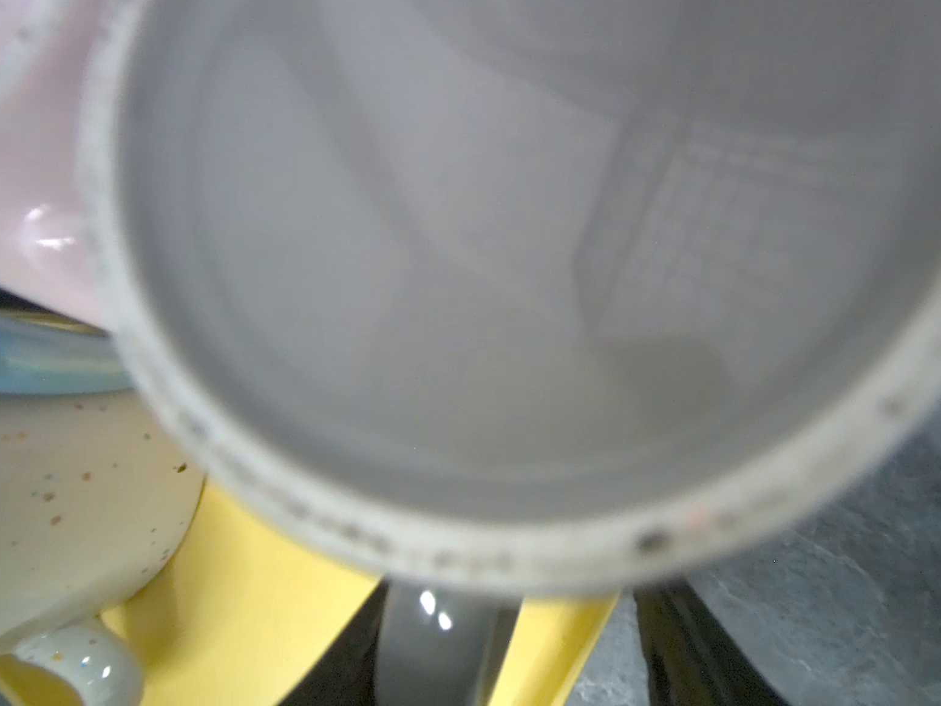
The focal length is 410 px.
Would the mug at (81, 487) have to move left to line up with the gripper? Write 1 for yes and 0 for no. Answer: 0
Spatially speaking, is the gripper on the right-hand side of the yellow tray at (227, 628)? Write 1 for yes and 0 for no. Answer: 1
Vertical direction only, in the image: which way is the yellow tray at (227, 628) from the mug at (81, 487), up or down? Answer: down
